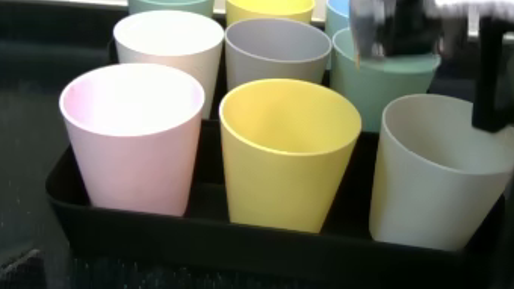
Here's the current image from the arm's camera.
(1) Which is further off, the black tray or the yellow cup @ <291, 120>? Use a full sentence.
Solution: In this photo, of the black tray and the yellow cup @ <291, 120>, the more distant one is the yellow cup.
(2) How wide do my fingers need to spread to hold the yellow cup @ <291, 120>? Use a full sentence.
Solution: The estimated width of the yellow cup @ <291, 120> is 6.5 cm.
